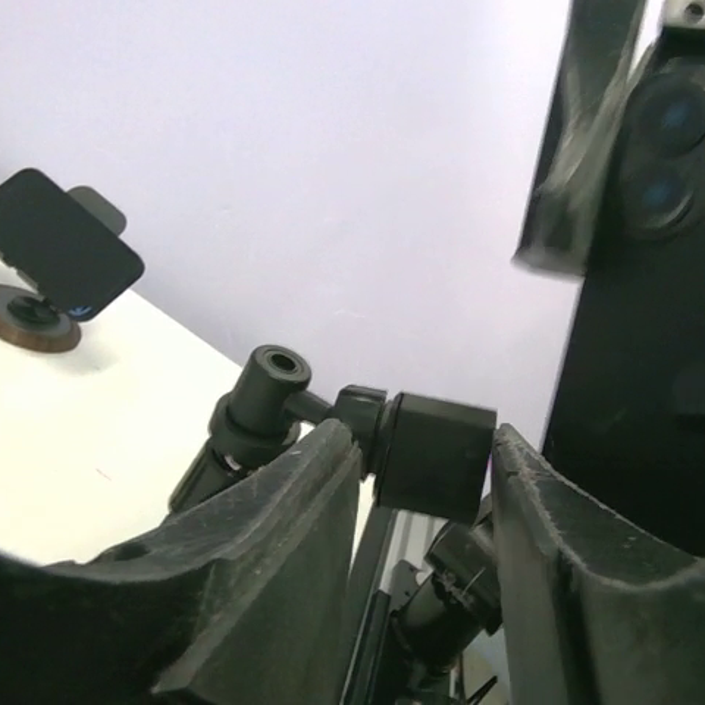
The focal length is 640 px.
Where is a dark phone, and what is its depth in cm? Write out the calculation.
Location: (33, 223)
Endpoints: (23, 278), (84, 209)
Apparent size = √((84 - 23)² + (278 - 209)²) = 92 px
True size ≈ 7.6 cm
Distance from the camera = focal length · true size / apparent size = 640 · 7.6 / 92 = 52.9 cm
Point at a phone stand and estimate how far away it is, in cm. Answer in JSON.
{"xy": [11, 312], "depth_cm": 55.5}
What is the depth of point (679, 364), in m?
0.15
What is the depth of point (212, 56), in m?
0.72
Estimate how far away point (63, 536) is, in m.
0.41
